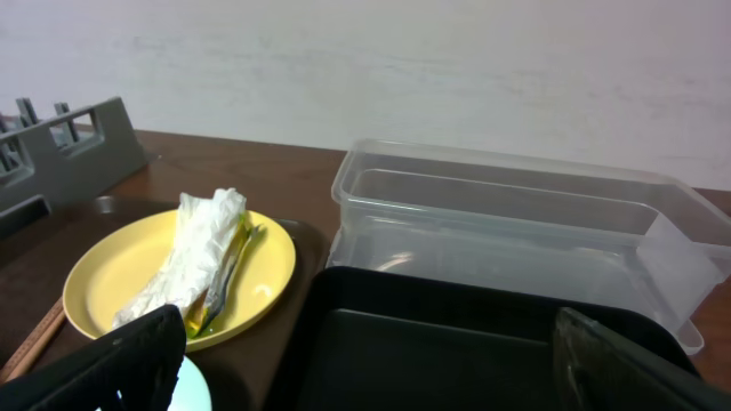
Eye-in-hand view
Which is positioned closer to the gripper's fingertips, the plate near (118,266) or the black tray near (407,343)?
Answer:
The black tray.
where is the chopstick near (26,354) relative to the plate near (118,266) in camera left/right, up/down, forward/back terms? Roughly is fine.
Answer:
Left by 1 centimetre / down by 5 centimetres / back by 8 centimetres.
